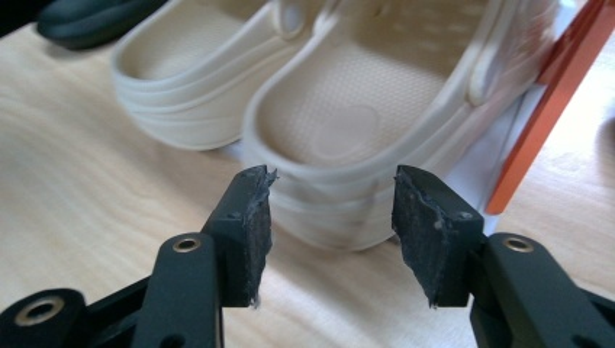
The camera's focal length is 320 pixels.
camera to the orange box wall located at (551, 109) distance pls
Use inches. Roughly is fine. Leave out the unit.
5
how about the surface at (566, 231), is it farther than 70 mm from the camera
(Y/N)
Y.
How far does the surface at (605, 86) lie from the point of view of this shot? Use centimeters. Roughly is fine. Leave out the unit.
21
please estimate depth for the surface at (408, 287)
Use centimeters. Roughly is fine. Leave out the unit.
15
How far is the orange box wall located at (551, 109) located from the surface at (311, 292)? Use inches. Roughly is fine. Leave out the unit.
5
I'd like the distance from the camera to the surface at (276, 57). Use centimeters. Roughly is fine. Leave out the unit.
18
